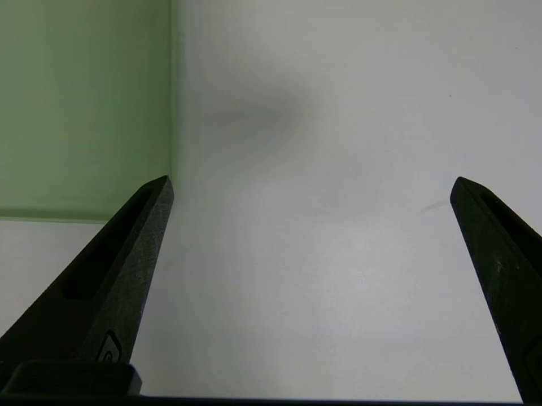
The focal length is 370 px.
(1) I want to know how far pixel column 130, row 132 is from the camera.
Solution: approximately 274 millimetres
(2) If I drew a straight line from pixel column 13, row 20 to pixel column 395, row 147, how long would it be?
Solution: approximately 291 millimetres
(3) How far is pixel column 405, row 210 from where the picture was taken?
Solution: approximately 282 millimetres
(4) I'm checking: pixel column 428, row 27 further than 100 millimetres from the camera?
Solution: yes
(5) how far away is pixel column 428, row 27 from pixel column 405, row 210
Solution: approximately 136 millimetres
